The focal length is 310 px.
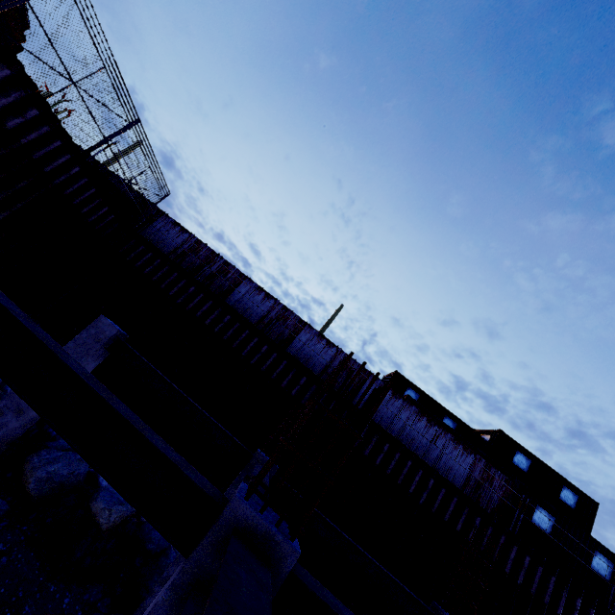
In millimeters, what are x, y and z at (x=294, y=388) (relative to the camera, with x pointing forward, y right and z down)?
(12000, -506, 3169)

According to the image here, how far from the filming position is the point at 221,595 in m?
1.32

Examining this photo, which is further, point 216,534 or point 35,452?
point 35,452

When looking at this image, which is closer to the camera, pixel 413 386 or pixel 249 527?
pixel 249 527

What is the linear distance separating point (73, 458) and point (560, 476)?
22343 mm

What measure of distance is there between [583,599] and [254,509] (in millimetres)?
15715

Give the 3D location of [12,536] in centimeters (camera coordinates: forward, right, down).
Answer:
(580, -558, 433)

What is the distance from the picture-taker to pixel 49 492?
671cm

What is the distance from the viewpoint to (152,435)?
2.58 m

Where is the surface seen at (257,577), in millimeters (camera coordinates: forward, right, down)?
(1729, -284, 1516)

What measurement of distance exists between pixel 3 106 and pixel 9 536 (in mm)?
9880

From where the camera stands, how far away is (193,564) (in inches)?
81.6

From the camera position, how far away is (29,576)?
5.55 meters

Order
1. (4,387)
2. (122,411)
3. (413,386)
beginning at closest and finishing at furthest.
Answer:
(122,411) → (4,387) → (413,386)

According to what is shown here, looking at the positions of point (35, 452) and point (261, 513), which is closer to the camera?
point (261, 513)

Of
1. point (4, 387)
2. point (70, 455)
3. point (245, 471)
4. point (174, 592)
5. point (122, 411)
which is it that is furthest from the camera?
point (4, 387)

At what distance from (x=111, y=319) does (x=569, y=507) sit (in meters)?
24.2

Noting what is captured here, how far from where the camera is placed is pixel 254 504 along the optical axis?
7.75 ft

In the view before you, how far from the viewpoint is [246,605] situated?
4.58 feet

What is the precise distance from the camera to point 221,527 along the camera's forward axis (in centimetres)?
217

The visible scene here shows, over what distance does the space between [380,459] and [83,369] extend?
11096mm

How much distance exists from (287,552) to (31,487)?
7.49 meters

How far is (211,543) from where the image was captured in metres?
2.12
